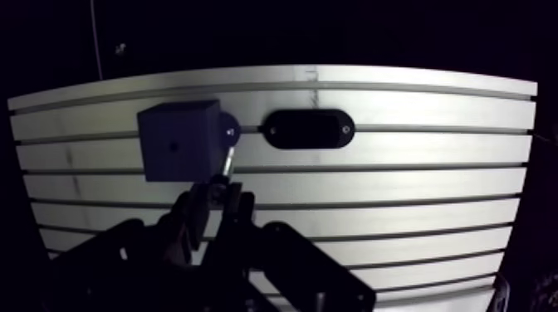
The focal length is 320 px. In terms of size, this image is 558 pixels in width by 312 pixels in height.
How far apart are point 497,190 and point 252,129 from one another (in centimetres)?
36.0

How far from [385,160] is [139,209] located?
336mm

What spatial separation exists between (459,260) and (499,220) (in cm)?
9.0

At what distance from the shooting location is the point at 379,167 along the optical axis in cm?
38.4

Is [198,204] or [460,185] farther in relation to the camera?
[460,185]

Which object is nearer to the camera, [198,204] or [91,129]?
[198,204]

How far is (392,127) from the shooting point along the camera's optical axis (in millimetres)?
368

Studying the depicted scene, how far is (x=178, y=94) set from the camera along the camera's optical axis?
0.362 m

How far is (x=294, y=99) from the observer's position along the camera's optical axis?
35.7cm

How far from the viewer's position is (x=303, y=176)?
386 mm

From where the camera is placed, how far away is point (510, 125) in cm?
35.0

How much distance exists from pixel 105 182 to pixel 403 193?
1.328ft

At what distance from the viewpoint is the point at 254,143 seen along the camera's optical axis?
375mm

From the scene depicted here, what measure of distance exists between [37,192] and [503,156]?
71.5 centimetres

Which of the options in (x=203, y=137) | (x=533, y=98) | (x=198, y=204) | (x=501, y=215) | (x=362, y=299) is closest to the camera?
(x=362, y=299)

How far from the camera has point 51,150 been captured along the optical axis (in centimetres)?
38.9

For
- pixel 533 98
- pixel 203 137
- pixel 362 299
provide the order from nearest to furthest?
pixel 362 299 < pixel 203 137 < pixel 533 98

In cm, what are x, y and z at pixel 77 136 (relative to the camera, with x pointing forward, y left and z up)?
(38.5, 27.9, 4.0)

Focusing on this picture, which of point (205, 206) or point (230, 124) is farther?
point (230, 124)

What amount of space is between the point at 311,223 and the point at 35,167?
43.3cm

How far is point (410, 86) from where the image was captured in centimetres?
35.1

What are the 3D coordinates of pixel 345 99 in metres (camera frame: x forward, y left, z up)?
(0.354, -0.080, 0.074)

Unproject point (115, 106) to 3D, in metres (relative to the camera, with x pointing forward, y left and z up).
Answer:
(0.365, 0.204, 0.074)
